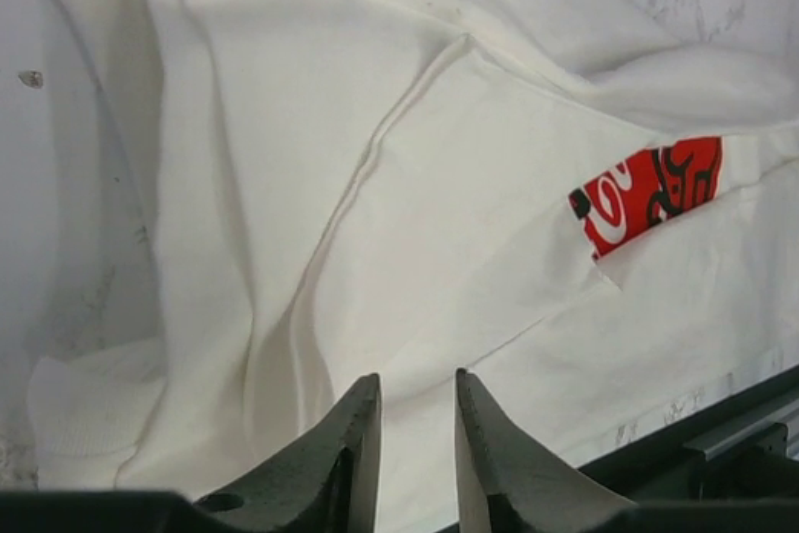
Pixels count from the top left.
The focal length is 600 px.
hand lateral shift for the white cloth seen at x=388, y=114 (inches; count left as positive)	0.4
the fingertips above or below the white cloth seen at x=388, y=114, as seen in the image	below
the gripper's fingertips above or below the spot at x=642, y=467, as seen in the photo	above
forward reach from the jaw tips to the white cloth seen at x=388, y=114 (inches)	5.2
